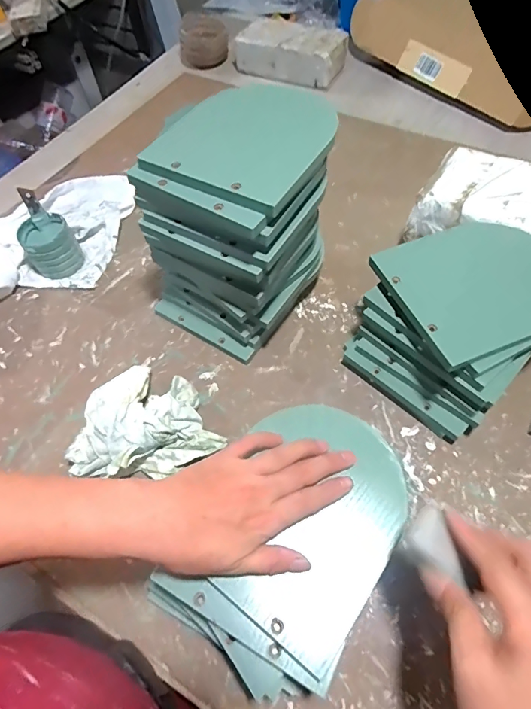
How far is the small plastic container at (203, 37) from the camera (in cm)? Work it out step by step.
Opposite edges: (202, 12), (202, 69)
Actual size: about 12.0 cm
Size in the image = 69 - 12 = 57 px
Focal length: about 420 px
Depth = focal length * actual size / size in the image = 420 * 12.0 / 57 = 88.4 cm
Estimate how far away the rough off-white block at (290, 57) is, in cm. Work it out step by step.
Opposite edges: (234, 42), (345, 62)
Actual size: about 22.4 cm
Size in the image = sqrt((345 - 234)^2 + (62 - 42)^2) = 113 px
Depth = focal length * actual size / size in the image = 420 * 22.4 / 113 = 83.3 cm
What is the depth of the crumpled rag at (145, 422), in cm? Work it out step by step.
Opposite edges: (70, 444), (227, 444)
Actual size: about 16.4 cm
Size in the image = 227 - 70 = 157 px
Depth = focal length * actual size / size in the image = 420 * 16.4 / 157 = 43.9 cm
